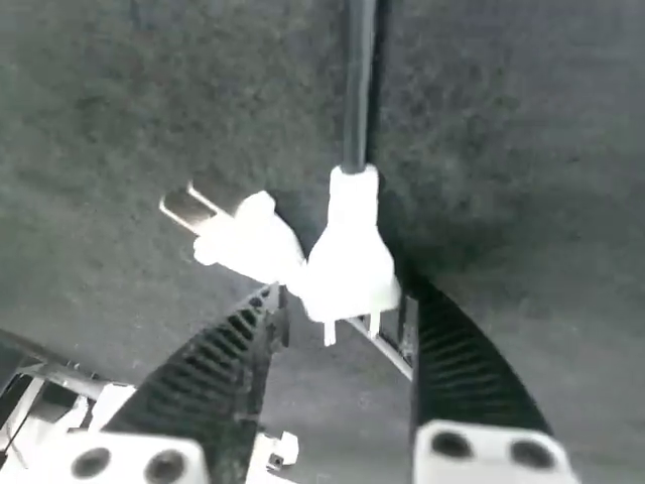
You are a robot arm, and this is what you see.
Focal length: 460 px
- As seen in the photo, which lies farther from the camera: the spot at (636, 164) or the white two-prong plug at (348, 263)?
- Of the spot at (636, 164) and the white two-prong plug at (348, 263), the one farther from the camera is the white two-prong plug at (348, 263).
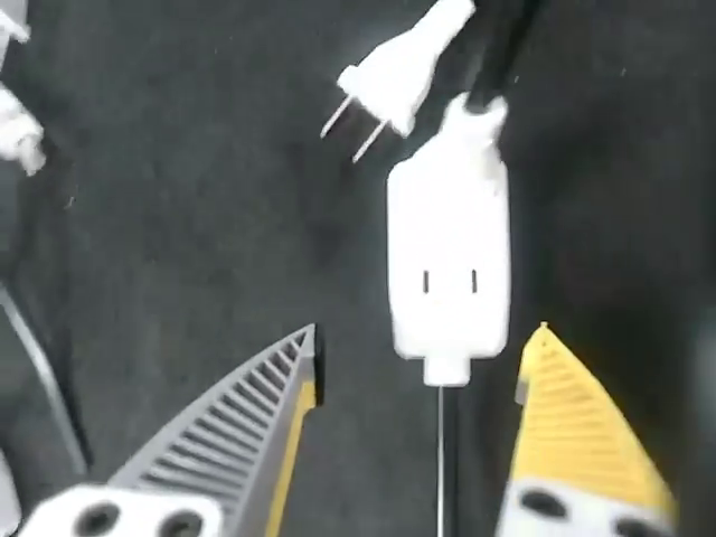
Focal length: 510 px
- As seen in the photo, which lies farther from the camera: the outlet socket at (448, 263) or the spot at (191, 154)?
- Of the outlet socket at (448, 263) and the spot at (191, 154), the one farther from the camera is the spot at (191, 154).
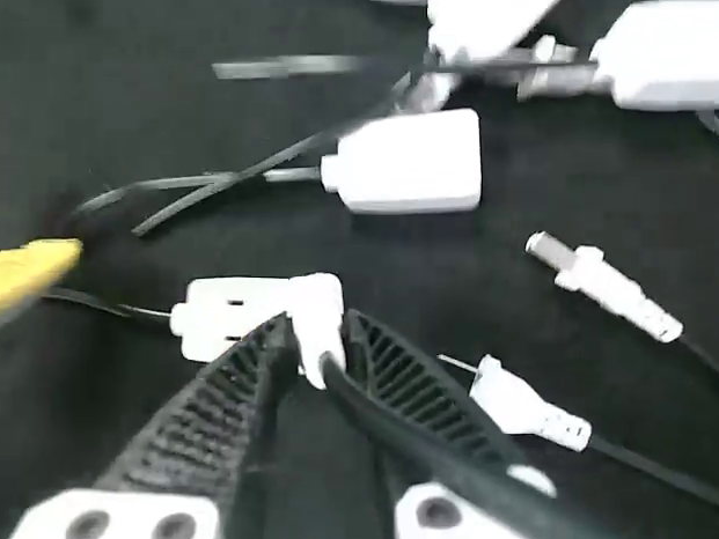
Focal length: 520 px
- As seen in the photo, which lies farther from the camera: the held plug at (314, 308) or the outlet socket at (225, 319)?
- Of the held plug at (314, 308) and the outlet socket at (225, 319), the one farther from the camera is the outlet socket.
